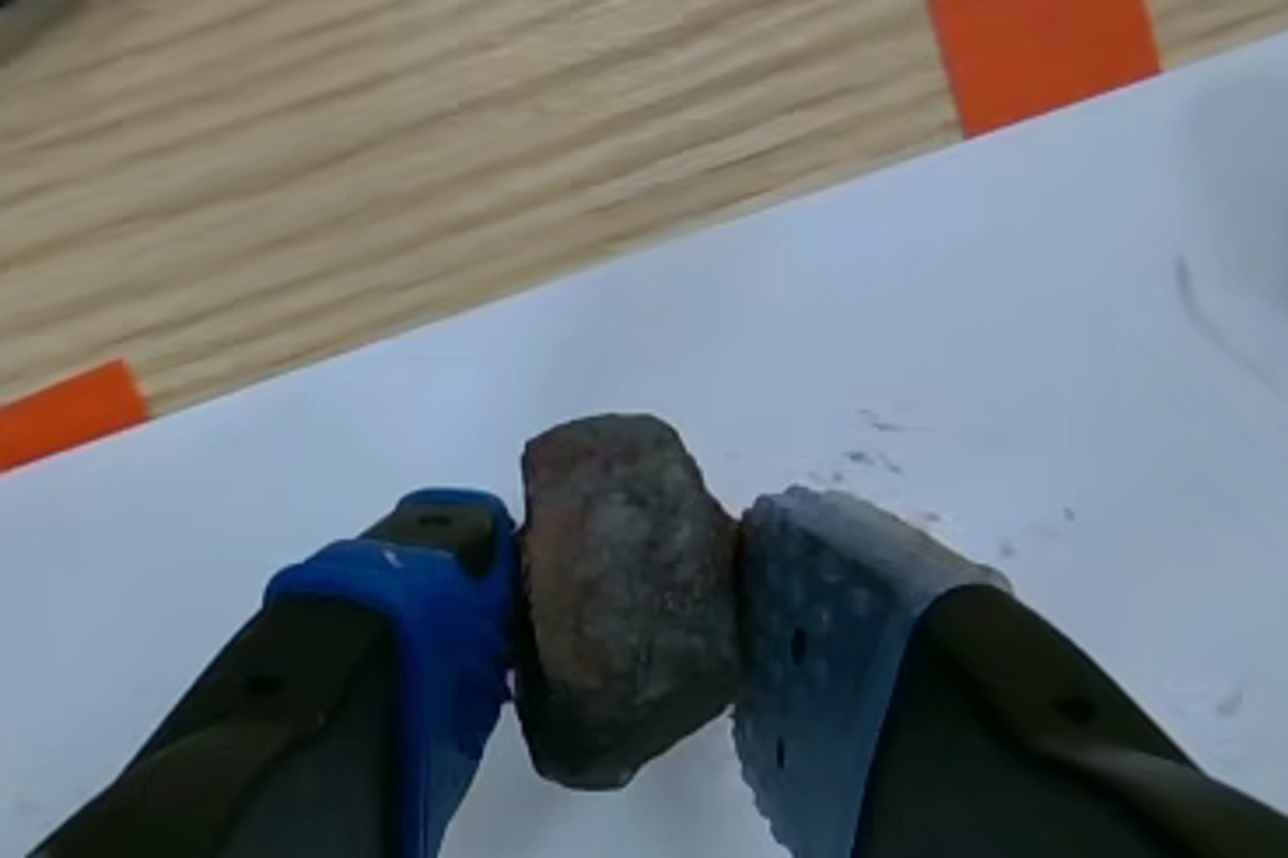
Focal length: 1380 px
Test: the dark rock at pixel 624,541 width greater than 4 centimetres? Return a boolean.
false

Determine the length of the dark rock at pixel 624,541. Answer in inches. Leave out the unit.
1.4

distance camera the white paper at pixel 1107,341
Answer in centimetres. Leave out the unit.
13.3

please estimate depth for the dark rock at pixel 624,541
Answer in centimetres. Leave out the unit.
13.2

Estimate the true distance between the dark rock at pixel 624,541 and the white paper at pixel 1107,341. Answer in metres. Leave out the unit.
0.051

